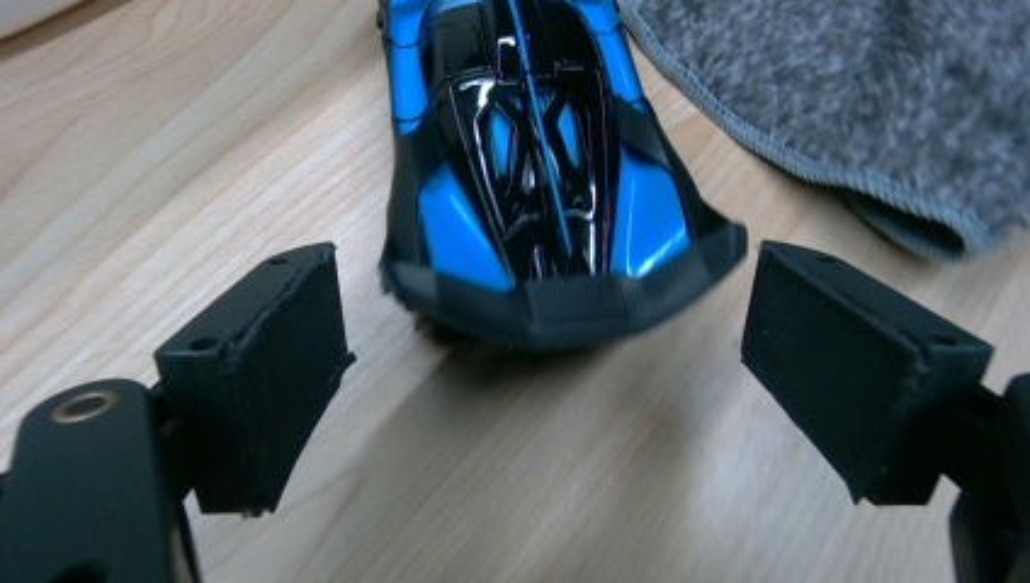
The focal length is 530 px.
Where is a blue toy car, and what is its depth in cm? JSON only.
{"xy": [559, 241], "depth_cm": 10.6}
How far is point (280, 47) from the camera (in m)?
0.167
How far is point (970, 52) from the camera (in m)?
0.153
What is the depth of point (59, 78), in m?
0.158
